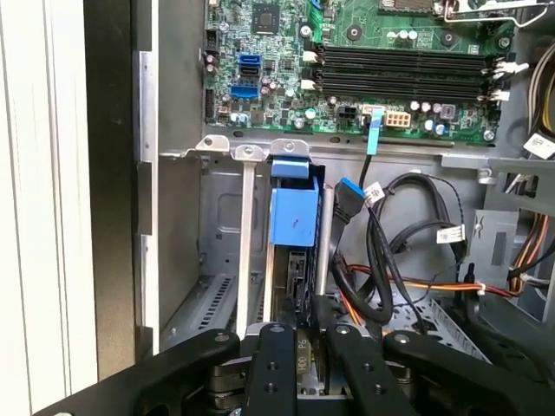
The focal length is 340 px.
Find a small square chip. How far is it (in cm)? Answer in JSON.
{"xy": [264, 12], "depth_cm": 27.4}
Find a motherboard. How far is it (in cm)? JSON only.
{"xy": [309, 67], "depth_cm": 27.6}
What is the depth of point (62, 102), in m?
0.310
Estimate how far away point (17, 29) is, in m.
0.300
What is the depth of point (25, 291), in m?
0.346
